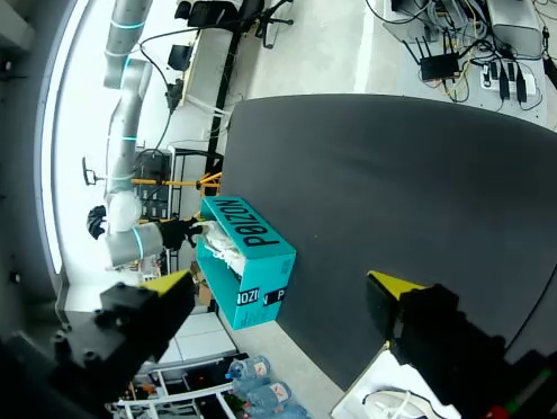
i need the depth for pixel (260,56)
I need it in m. 2.32 metres
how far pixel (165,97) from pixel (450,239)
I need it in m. 3.06 metres
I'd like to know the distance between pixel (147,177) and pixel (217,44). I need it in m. 2.11 metres
